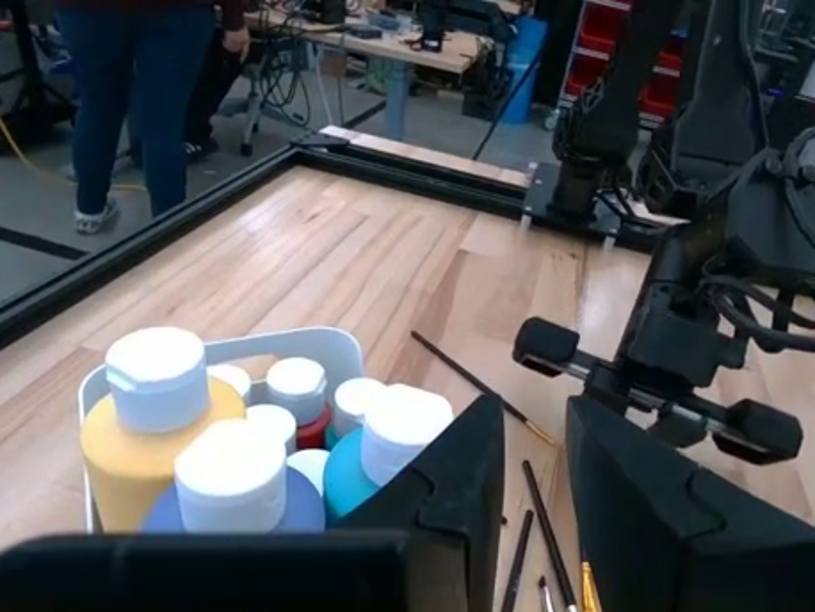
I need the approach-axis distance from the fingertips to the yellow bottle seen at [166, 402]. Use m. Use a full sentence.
The remaining forward travel before the fingers are even with the yellow bottle seen at [166, 402] is 0.057 m.
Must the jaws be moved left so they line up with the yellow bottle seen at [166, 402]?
yes
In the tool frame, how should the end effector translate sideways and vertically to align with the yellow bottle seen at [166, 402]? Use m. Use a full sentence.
The in-plane displacement from the gripper axis to the yellow bottle seen at [166, 402] amounts to 0.106 m to the left and 0.026 m down.
